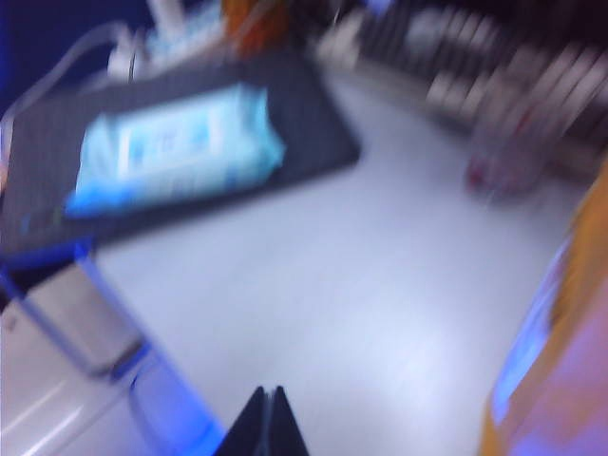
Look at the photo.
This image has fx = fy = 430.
From the viewpoint of this photo, the spot at (448, 219) is 17.9 in away.
From the viewpoint of this photo, the spot at (124, 364) is 47.4 in away.
From the viewpoint of this photo, the spot at (110, 95) is 23.8 in away.
